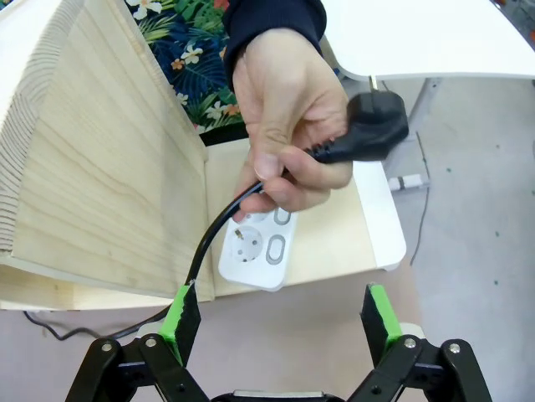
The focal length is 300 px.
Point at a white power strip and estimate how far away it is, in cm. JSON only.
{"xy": [253, 260], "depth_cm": 30.4}
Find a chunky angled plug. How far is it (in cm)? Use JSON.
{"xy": [389, 123], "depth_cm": 18.0}
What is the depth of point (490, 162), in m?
1.326
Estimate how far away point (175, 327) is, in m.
0.102
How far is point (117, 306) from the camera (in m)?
0.324
